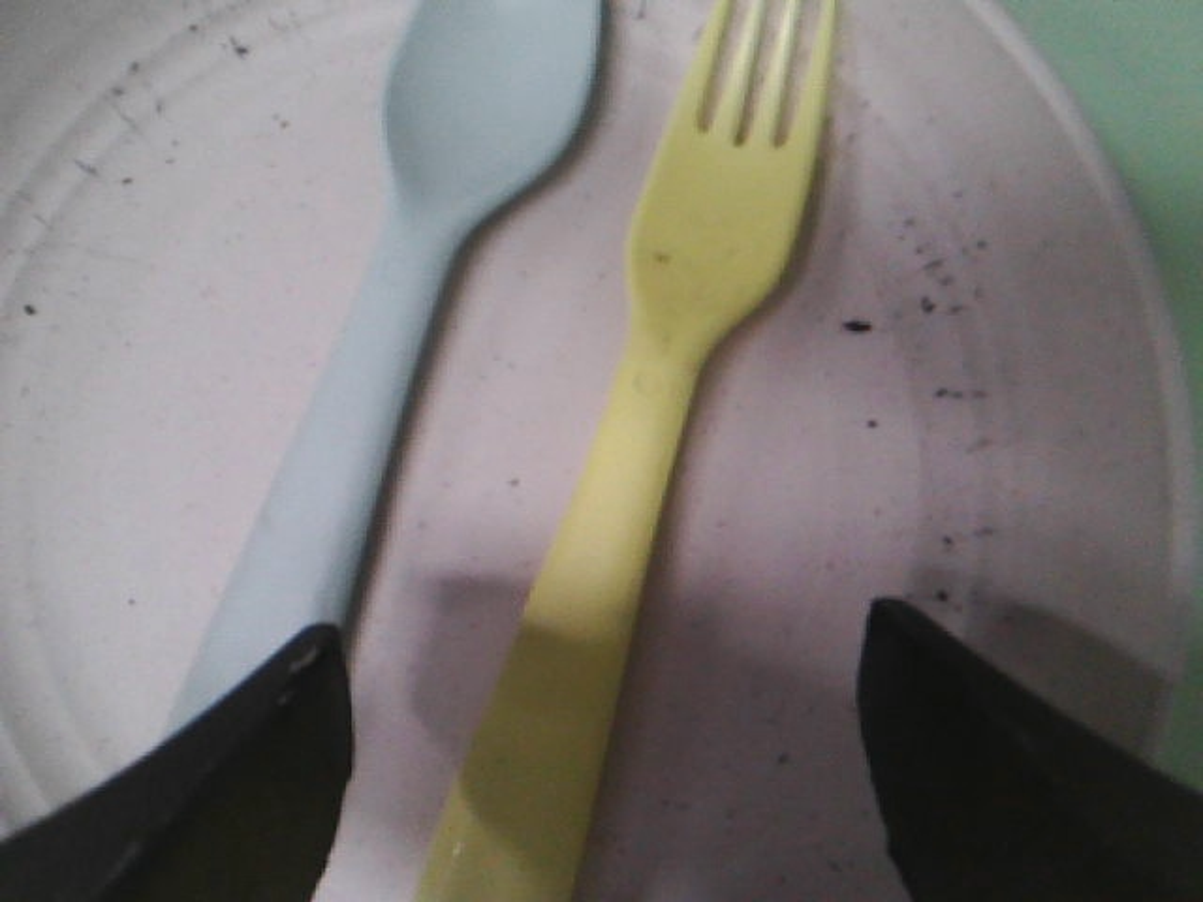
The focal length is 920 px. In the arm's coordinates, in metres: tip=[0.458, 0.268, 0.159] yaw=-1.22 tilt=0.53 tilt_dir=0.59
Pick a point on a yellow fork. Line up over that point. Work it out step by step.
Yellow fork: at (711, 239)
Where the gripper would land: (637, 667)
Offset right in the picture ≈ 0.014 m
Offset up in the picture ≈ 0.064 m
Picture right, in the arm's axes = (cos(yaw), sin(yaw)) = (cos(-1.22), sin(-1.22)) = (0.344, -0.939)
Picture up, in the arm's axes = (-sin(yaw), cos(yaw)) = (0.939, 0.344)
Move = offset right × picture right + offset up × picture up = 0.014 × (0.344, -0.939) + 0.064 × (0.939, 0.344) = (0.065, 0.009) m
Target = tip + move = (0.458, 0.268) + (0.065, 0.009) = (0.523, 0.277) m
Distance to move = √(0.065² + 0.009²) = 0.066 m
Already lined up (within 0.02 m)? 0.066 ≥ 0.02, so no
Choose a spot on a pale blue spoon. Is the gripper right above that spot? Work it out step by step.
Pale blue spoon: at (491, 79)
Where the gripper would land: (637, 667)
Offset right in the picture ≈ -0.020 m
Offset up in the picture ≈ 0.093 m
Picture right, in the arm's axes = (cos(yaw), sin(yaw)) = (cos(-1.22), sin(-1.22)) = (0.344, -0.939)
Picture up, in the arm's axes = (-sin(yaw), cos(yaw)) = (0.939, 0.344)
Move = offset right × picture right + offset up × picture up = -0.020 × (0.344, -0.939) + 0.093 × (0.939, 0.344) = (0.080, 0.051) m
Target = tip + move = (0.458, 0.268) + (0.080, 0.051) = (0.538, 0.319) m
Distance to move = √(0.080² + 0.051²) = 0.095 m
Lined up (within 0.02 m)? 0.095 ≥ 0.02, so no
